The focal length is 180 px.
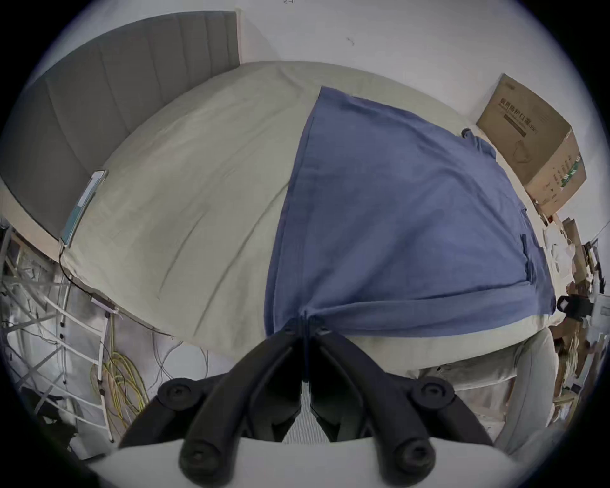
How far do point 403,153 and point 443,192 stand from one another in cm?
8.8

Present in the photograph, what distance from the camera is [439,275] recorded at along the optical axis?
0.530 ft

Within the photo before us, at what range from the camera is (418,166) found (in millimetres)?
225

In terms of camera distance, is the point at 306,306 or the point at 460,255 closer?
the point at 306,306

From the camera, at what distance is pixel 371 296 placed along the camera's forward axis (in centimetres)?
15.1

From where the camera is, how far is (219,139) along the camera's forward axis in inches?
8.67

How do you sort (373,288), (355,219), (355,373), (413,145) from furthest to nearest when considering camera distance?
(413,145) > (355,219) > (373,288) > (355,373)

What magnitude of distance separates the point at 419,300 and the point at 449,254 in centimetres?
7.7

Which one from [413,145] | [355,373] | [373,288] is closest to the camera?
[355,373]

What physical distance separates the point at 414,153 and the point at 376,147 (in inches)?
3.08

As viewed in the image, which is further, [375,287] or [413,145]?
[413,145]

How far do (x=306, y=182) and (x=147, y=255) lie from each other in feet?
0.615

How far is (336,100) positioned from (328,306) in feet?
1.352

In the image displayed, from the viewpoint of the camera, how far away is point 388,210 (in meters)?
0.186

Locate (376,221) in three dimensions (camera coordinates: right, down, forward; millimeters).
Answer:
(74, -24, 180)

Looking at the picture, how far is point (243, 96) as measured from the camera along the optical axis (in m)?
0.306

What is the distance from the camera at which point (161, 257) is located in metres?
0.138

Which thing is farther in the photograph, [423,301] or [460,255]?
[460,255]

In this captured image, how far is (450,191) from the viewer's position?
0.211m

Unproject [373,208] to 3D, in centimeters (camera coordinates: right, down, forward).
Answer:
(7.5, -3.9, 18.5)

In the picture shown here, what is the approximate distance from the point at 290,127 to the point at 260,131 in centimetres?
4.7

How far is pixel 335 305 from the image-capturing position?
0.472 ft

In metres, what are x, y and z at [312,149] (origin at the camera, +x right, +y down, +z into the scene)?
(0.009, -0.125, 0.216)
